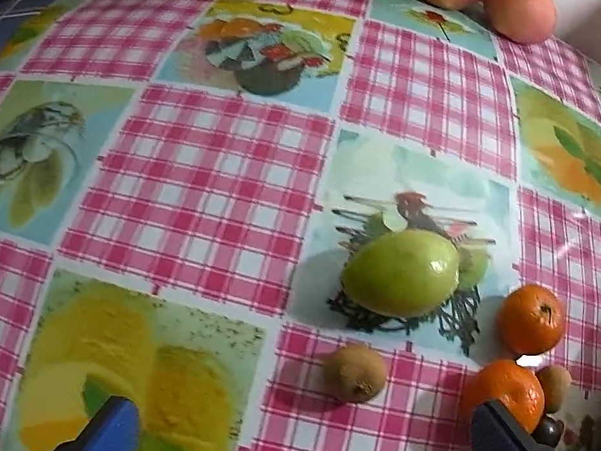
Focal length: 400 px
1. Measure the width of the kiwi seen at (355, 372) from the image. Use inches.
About 1.1 in across.
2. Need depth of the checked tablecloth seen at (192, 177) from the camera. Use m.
About 0.204 m.
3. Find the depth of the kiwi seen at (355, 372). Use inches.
Maybe 6.2 in.
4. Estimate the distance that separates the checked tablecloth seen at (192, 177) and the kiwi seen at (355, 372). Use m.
approx 0.132 m
